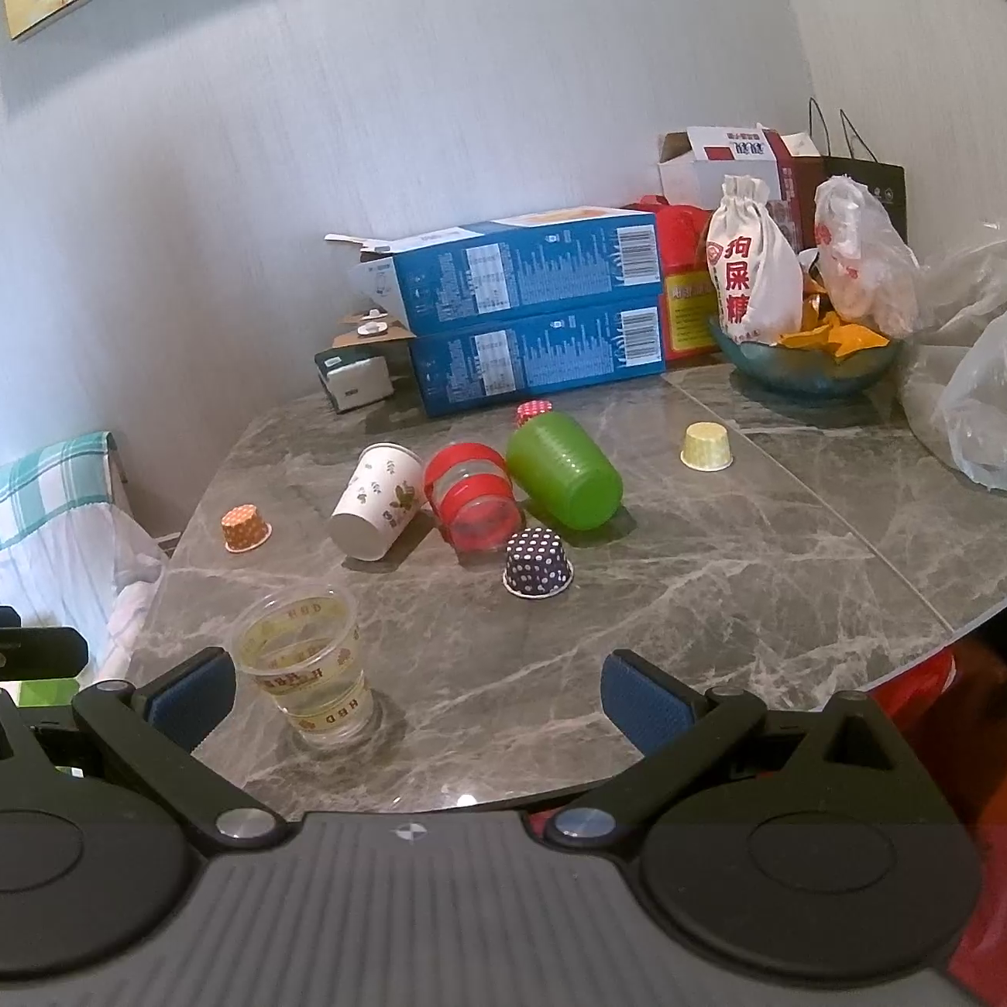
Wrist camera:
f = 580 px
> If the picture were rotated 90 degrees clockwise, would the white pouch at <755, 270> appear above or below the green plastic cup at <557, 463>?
below
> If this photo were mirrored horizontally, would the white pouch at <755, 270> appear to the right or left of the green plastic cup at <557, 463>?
left
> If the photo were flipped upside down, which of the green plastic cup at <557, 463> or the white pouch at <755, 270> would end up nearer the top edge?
the green plastic cup
